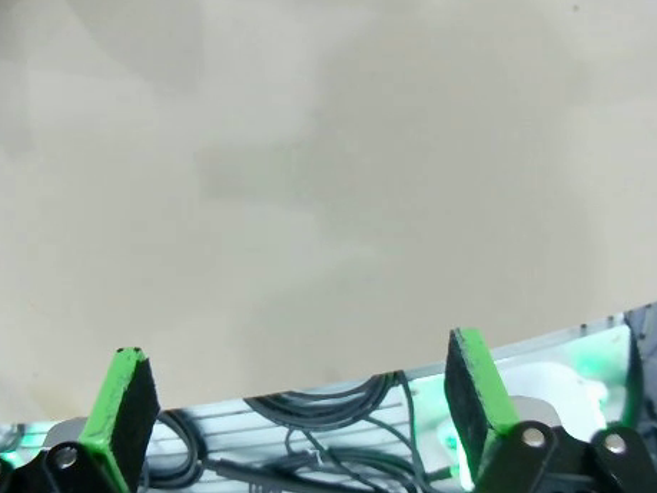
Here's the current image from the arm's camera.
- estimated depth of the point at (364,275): 28 cm
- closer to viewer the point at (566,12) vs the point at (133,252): the point at (566,12)
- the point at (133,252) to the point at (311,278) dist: 10 cm
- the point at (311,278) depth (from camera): 29 cm
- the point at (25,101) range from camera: 24 cm
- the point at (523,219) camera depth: 26 cm
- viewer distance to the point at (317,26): 22 cm
